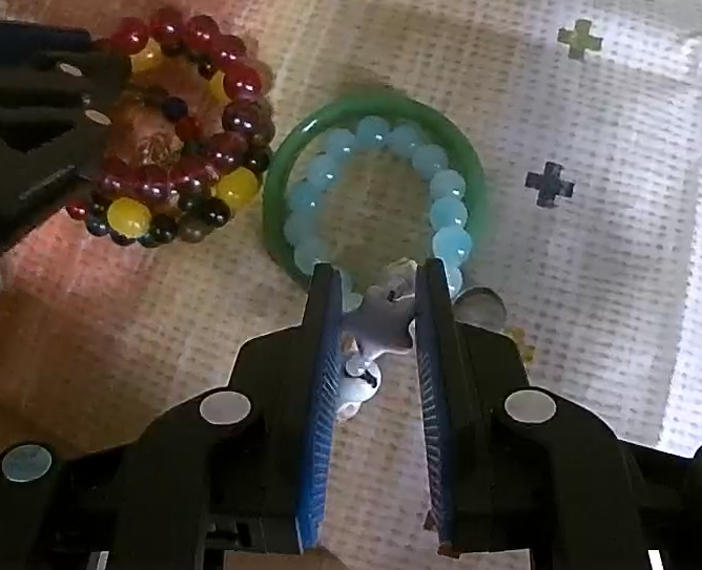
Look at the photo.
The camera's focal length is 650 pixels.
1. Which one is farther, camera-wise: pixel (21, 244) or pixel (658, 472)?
Pixel (21, 244)
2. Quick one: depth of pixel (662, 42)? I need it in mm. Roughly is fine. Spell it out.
Two hundred five millimetres
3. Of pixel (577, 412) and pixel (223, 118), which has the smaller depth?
Pixel (577, 412)
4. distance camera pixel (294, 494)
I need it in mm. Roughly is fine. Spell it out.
Seventy-six millimetres
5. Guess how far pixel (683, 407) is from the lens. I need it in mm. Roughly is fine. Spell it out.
One hundred eighty-eight millimetres
